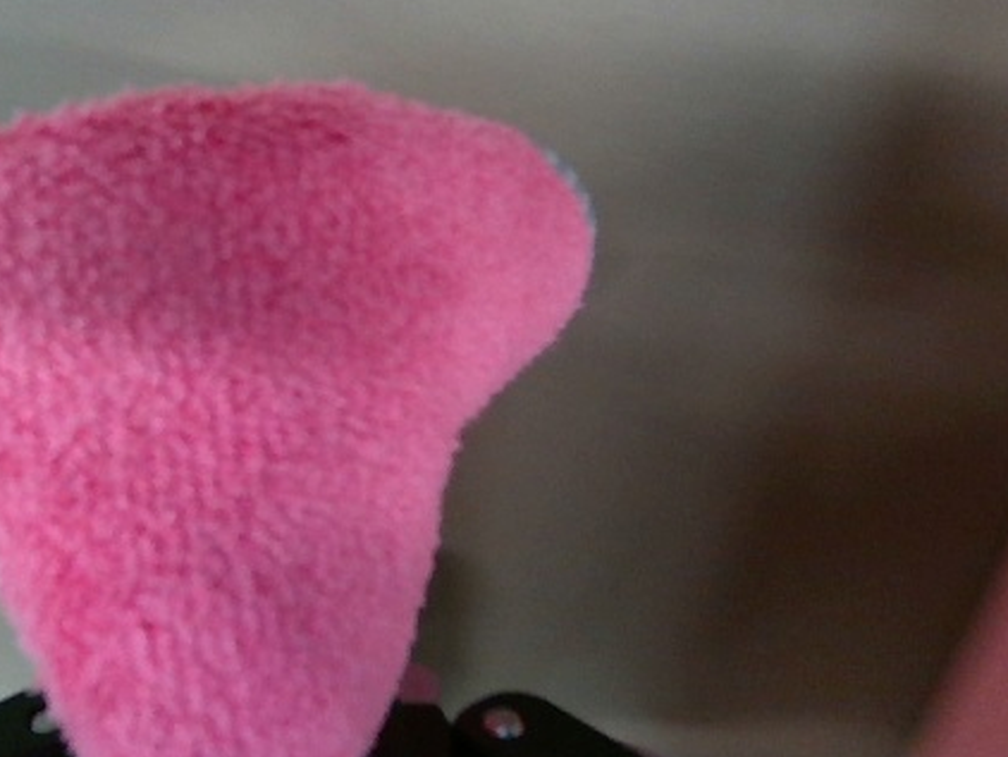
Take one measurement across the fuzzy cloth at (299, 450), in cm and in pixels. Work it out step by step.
True size ≈ 7.0 cm
Endpoints: (167, 92), (391, 696)
Apparent size = sqrt((391 - 167)^2 + (696 - 92)^2) = 644 px
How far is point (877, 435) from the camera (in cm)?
18.9
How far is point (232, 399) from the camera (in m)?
0.09
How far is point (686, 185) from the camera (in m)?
0.17
